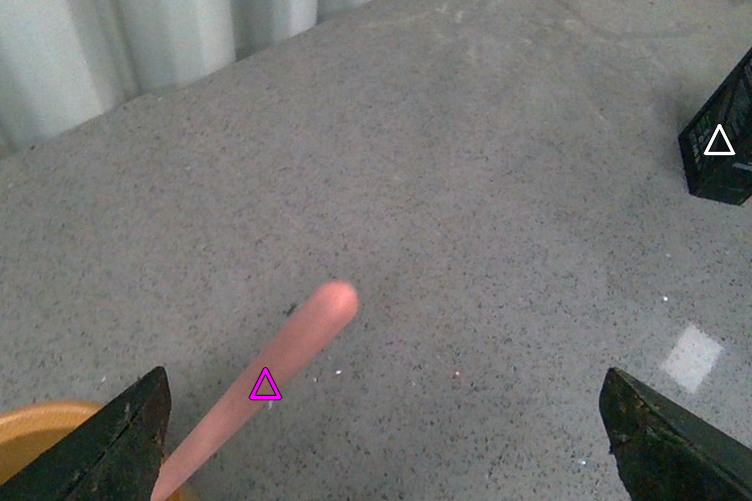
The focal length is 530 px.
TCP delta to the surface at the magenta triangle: Left by 2.2 centimetres, then down by 0.8 centimetres, then forward by 0.8 centimetres
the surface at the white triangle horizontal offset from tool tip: Right by 29.2 centimetres
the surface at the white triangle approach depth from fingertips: 32.2 centimetres
